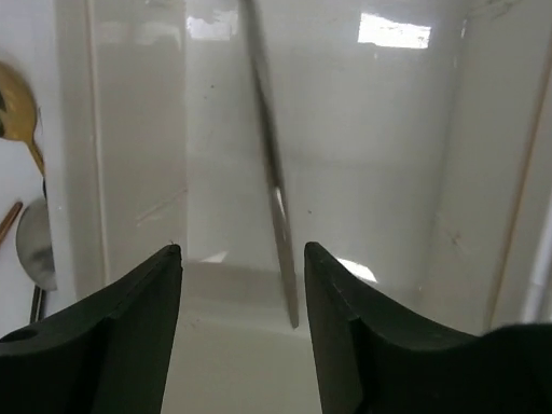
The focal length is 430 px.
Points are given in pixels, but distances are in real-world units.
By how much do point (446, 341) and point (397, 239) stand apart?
0.143 meters

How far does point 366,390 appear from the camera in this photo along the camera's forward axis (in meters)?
0.064

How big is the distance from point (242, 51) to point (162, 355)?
13.5cm

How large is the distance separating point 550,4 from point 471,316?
0.315ft

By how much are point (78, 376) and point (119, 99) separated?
0.107 metres

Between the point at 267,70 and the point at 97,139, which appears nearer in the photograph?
the point at 97,139

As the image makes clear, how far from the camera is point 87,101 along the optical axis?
0.421 ft

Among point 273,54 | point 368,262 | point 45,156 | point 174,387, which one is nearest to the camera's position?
point 45,156

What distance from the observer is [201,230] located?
22.1 cm

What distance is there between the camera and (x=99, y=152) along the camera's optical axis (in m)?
0.137

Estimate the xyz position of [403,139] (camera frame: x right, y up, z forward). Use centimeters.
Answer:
(5.7, 3.0, 19.1)

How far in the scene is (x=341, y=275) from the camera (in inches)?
4.29

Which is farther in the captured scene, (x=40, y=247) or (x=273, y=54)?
(x=40, y=247)

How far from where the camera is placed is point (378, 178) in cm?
19.8

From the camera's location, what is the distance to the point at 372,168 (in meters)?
0.197

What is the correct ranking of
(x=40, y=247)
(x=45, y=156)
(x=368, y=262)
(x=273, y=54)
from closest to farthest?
(x=45, y=156)
(x=273, y=54)
(x=368, y=262)
(x=40, y=247)

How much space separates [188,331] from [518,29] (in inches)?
8.23

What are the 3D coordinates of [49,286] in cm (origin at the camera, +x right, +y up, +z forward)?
(-13.0, -4.5, 23.8)

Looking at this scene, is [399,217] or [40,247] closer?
[399,217]

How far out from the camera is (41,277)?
0.779 feet

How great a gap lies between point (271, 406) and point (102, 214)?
169mm

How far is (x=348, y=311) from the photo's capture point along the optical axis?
3.38 inches

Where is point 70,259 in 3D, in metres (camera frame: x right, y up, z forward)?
(-0.065, -0.017, 0.132)
